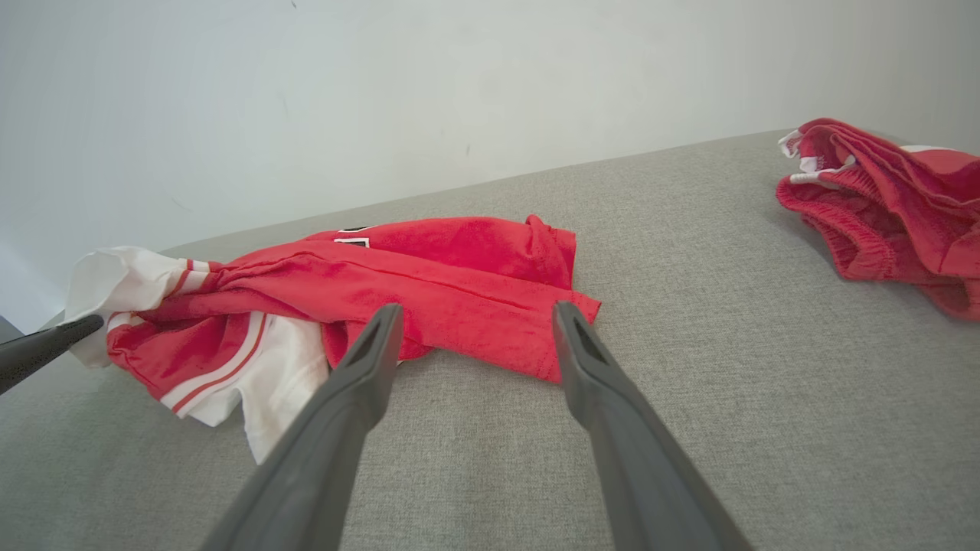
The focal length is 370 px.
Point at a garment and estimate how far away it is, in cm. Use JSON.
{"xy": [886, 197], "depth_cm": 18.5}
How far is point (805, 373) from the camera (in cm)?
17.1
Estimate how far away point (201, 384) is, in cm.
21.3
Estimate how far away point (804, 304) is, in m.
0.198
